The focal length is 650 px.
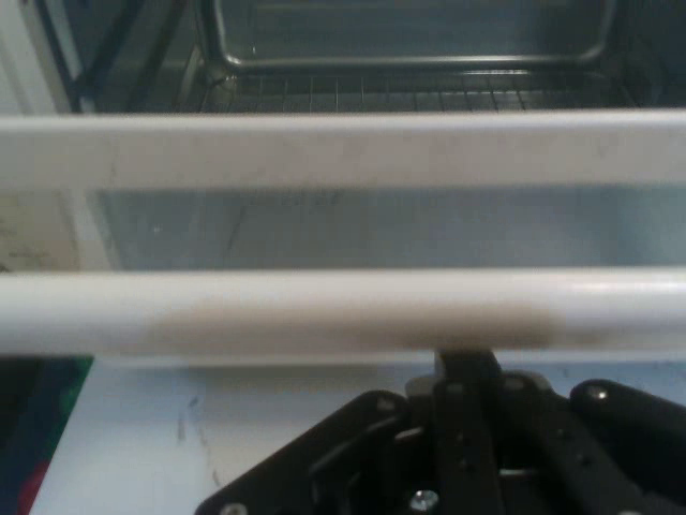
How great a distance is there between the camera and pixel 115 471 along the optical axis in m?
0.41

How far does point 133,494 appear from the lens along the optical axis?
39.4cm

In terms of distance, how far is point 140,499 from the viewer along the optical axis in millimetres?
392

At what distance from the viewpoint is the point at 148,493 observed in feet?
1.30

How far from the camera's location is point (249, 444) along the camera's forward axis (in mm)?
421

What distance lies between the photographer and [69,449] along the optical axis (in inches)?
16.46

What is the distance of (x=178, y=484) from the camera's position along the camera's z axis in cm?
40.0
